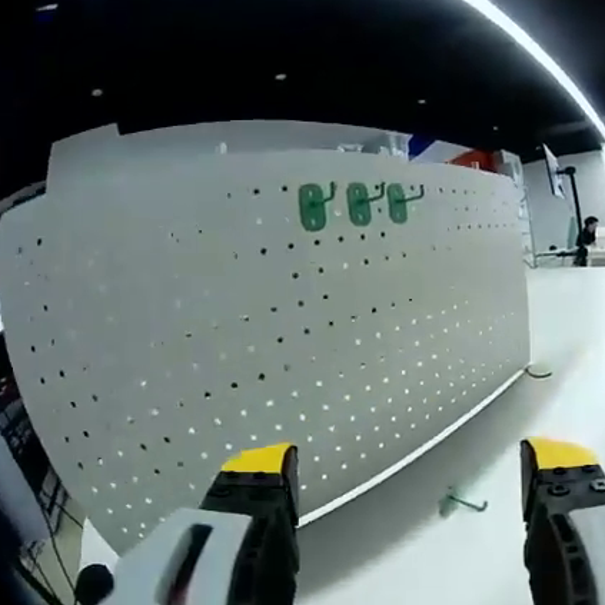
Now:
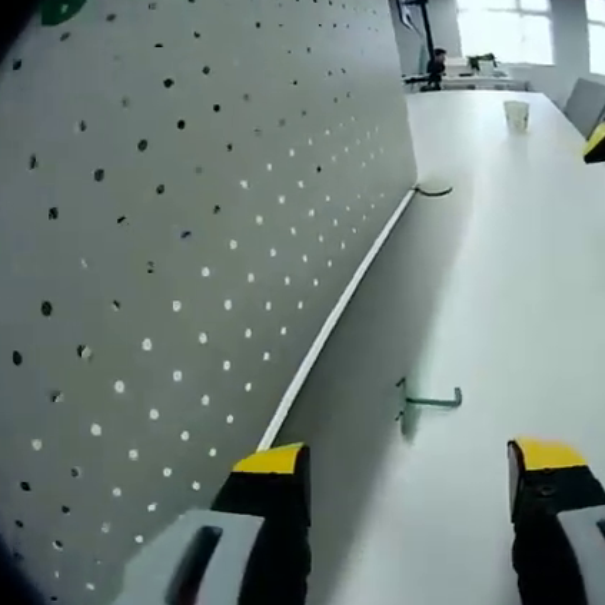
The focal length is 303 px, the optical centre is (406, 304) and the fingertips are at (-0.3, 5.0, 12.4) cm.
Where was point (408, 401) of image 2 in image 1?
[450, 498]
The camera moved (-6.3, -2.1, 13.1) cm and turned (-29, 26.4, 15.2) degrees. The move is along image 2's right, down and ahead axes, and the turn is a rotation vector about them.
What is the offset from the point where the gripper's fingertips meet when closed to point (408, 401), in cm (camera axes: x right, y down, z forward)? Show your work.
In image 1: (450, 498)
Lens distortion: too large to triangulate
Depth by eye ≈ 20.6 cm
Right of the camera ≈ 0.1 cm
Down from the camera ≈ 6.8 cm
Offset = (right, down, depth) − fingertips = (0.1, 6.8, 20.6) − (-0.3, 5.0, 12.4) = (0.4, 1.8, 8.2) cm
Would closing now pinch that exact spot? no
